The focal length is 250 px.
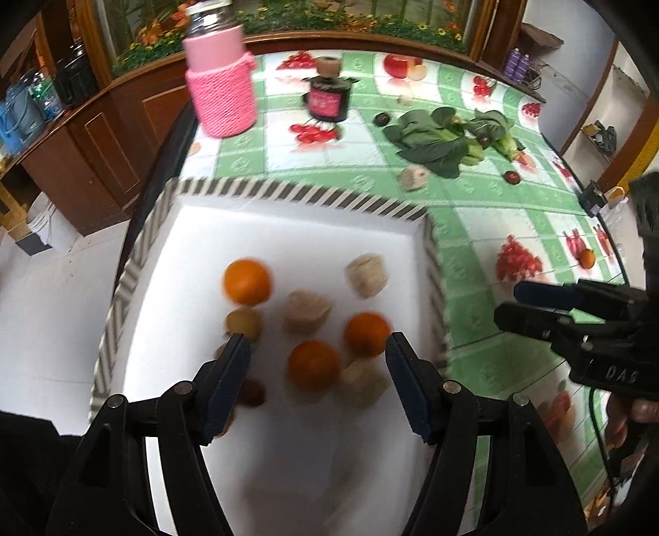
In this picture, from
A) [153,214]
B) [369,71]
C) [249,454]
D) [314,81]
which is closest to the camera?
[249,454]

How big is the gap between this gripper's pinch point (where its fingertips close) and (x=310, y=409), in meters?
0.06

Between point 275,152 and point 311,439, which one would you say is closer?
point 311,439

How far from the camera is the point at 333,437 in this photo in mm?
141

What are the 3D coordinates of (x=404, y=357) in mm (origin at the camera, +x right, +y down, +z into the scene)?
(34, 33, 89)

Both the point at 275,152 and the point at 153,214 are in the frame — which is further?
the point at 275,152

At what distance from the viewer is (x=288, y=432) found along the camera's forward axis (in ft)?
0.46

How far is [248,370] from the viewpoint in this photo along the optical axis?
0.16 m

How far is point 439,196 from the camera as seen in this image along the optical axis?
24.8 cm

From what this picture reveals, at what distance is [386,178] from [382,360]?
0.616 ft

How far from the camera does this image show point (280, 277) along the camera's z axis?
0.626 feet

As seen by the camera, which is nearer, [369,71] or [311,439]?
[311,439]

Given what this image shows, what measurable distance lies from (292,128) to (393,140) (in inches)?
5.22

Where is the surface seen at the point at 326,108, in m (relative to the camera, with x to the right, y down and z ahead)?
(0.013, -0.211, 0.283)

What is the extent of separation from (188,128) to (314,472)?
0.42m

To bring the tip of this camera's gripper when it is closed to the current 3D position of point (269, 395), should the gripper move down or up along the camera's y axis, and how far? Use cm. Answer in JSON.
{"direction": "down", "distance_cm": 4.8}

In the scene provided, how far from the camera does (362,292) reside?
7.13 inches

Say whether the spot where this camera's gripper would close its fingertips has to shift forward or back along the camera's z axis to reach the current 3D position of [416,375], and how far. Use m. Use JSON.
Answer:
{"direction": "back", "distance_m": 0.053}

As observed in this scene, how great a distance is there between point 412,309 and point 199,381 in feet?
0.52

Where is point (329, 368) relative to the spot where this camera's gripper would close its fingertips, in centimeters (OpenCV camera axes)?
(0.7, 2.3, 1.3)

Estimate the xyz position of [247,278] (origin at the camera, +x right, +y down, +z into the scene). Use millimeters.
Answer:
(-44, 5, 157)

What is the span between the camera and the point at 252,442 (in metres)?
0.14

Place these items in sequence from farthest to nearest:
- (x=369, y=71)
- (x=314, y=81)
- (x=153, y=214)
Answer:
(x=369, y=71), (x=314, y=81), (x=153, y=214)

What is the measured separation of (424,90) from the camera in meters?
0.36

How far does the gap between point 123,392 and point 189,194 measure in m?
0.17

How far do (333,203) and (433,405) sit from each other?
167mm

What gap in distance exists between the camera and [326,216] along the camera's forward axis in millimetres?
210
